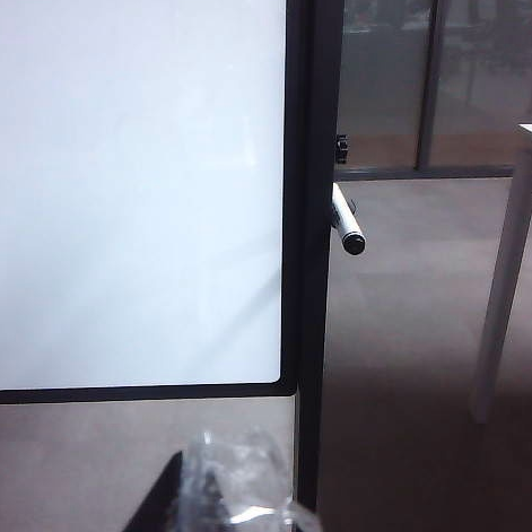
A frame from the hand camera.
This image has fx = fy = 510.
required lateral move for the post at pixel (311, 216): right
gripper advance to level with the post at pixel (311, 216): 30.2cm
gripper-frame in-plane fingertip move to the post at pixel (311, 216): right 5.9cm, down 10.1cm
